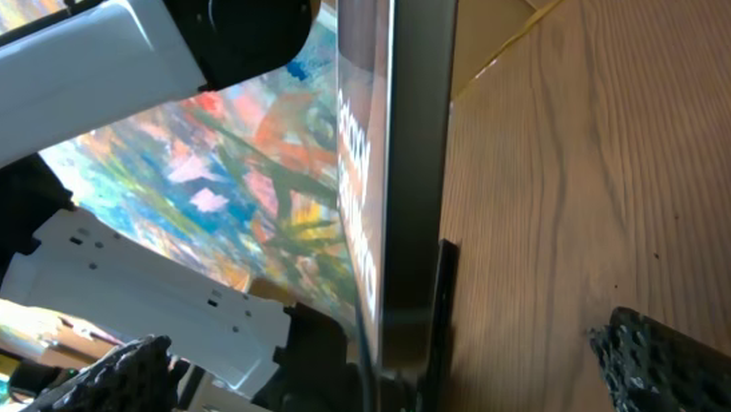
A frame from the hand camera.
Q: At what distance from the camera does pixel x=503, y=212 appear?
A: 48.2cm.
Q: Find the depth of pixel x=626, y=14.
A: 46.3cm.
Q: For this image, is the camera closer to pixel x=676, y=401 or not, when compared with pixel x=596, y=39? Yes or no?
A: Yes.
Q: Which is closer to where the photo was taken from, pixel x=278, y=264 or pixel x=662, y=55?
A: Pixel x=662, y=55.
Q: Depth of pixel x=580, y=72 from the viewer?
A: 48.3cm.
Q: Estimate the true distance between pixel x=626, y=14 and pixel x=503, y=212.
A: 25.3cm.
